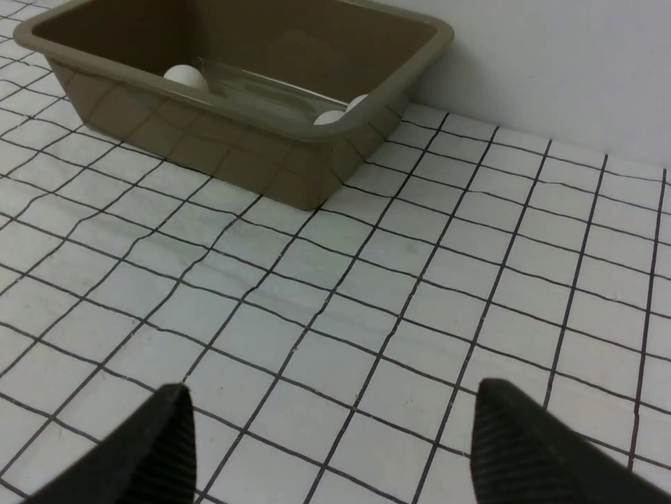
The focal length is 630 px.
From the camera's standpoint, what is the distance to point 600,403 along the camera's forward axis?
365 mm

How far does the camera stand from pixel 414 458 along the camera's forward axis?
33.3 centimetres

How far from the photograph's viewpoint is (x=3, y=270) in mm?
421

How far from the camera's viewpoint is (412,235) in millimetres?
470

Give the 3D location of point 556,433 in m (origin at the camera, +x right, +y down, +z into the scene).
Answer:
(0.032, 0.027, 0.094)

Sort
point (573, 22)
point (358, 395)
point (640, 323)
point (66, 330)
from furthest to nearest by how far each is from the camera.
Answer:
point (573, 22)
point (640, 323)
point (66, 330)
point (358, 395)

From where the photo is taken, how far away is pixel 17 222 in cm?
45.8

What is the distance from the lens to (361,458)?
0.331 metres

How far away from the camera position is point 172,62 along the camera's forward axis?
2.107ft

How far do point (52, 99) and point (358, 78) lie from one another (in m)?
0.290

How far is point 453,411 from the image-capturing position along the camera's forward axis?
0.355 metres

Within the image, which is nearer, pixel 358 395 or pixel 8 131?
pixel 358 395

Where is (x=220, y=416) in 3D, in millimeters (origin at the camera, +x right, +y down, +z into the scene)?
(-63, 90, 345)

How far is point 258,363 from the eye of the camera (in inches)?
14.67

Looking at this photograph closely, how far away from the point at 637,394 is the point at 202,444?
0.813 feet

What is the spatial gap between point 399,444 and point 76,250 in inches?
10.20

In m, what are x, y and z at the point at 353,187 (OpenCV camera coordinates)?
(0.014, -0.051, 0.511)

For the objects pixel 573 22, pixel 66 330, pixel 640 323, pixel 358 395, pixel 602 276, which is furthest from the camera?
pixel 573 22

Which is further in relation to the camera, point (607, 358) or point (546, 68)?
point (546, 68)

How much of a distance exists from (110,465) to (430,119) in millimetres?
550

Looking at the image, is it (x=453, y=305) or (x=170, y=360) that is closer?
(x=170, y=360)

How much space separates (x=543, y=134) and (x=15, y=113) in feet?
1.571

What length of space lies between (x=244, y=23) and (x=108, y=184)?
9.05 inches
